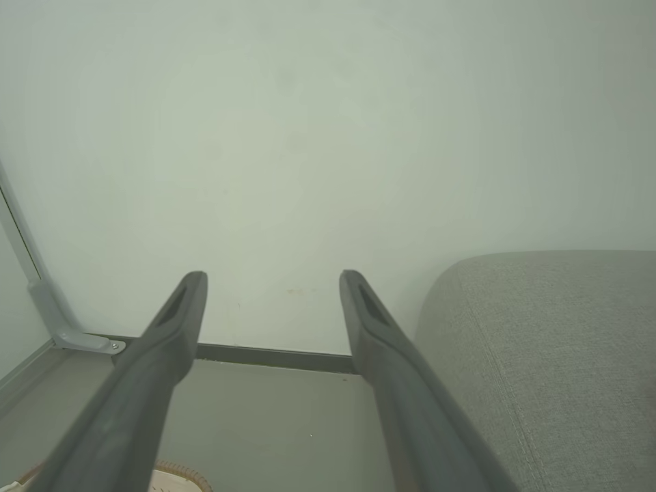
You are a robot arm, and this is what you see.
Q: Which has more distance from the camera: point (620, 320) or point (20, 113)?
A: point (20, 113)
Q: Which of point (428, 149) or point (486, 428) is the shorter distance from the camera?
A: point (486, 428)
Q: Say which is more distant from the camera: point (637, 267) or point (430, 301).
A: point (430, 301)
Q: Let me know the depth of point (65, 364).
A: ~77.1 centimetres
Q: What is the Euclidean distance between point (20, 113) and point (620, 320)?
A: ~98.4 centimetres
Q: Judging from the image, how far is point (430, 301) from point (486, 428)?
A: ~27.6 centimetres
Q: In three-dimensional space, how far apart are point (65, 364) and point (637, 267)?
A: ~116.1 centimetres
